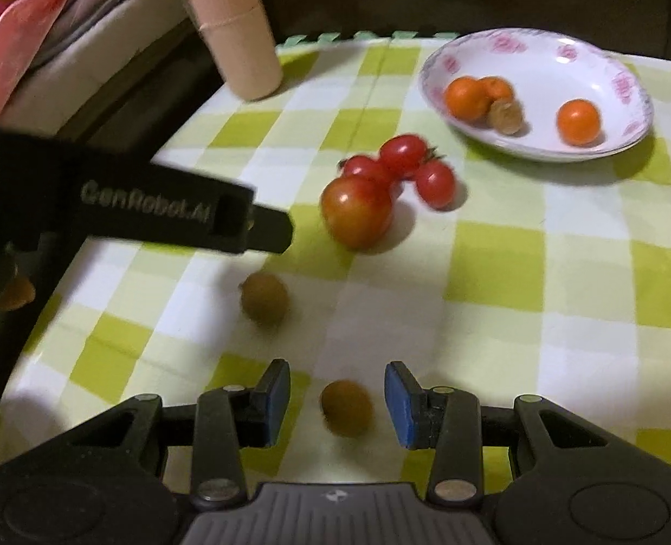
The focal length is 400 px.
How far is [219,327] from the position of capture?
0.22 m

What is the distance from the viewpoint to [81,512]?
43mm

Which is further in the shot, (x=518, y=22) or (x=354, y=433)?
(x=518, y=22)

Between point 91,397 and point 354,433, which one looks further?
point 91,397

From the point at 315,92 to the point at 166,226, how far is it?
0.30 metres

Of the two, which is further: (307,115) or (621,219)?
(307,115)

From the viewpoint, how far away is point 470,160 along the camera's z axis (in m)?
0.26

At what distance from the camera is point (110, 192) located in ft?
0.23

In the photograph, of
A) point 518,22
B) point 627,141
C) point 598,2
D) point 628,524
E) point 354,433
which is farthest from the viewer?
point 518,22

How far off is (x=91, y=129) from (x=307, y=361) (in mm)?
287

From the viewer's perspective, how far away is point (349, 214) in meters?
0.21

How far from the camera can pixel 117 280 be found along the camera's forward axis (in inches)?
10.32

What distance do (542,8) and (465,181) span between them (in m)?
0.23

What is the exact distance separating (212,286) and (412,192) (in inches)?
5.47

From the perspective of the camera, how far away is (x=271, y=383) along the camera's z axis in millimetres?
109

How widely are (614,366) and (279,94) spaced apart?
0.35 m

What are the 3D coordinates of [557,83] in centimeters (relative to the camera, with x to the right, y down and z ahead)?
(18.2, -15.6, 27.0)

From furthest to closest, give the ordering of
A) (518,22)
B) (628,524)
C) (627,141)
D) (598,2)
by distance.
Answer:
(518,22) → (598,2) → (627,141) → (628,524)

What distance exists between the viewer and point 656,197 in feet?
0.66

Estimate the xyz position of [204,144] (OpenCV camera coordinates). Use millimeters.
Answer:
(-117, -114, 334)

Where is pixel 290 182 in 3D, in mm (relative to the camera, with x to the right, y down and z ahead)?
(-32, -63, 281)

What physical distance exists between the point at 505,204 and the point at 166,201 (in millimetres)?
207

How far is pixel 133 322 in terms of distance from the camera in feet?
0.78
